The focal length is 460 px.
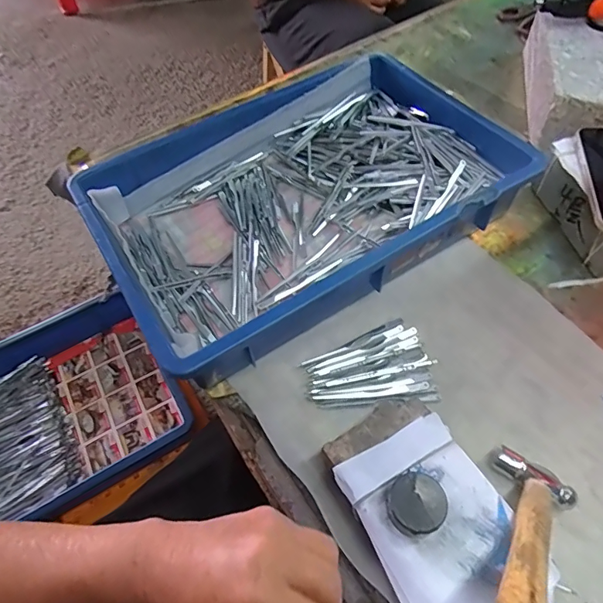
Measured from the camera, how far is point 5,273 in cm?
112.6

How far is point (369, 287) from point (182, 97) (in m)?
1.301

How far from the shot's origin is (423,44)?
706 millimetres

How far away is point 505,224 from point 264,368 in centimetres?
31.3

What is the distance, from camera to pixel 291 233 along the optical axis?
0.512 m

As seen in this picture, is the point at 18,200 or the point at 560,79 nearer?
the point at 560,79

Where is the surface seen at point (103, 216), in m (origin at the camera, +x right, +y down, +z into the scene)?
(-0.199, -0.085, 0.456)

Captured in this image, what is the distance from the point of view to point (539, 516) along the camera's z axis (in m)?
0.305

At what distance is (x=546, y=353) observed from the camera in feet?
1.391

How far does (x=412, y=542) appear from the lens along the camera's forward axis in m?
0.308

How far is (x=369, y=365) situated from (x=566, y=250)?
254 mm

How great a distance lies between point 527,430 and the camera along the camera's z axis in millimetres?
384

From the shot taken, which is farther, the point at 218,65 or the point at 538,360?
the point at 218,65

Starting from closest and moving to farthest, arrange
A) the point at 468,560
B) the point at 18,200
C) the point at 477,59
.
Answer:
1. the point at 468,560
2. the point at 477,59
3. the point at 18,200

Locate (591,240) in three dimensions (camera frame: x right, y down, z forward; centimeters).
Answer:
(28.7, -6.1, 45.2)

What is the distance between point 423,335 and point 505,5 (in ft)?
2.022

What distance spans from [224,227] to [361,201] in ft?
0.522

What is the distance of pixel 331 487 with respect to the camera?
360 millimetres

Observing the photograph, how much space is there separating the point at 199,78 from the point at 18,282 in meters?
0.840

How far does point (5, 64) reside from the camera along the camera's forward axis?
49.17 inches

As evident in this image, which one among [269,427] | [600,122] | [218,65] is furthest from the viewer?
[218,65]

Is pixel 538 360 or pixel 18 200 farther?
pixel 18 200

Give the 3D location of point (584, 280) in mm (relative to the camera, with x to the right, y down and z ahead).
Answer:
(287, -22, 463)
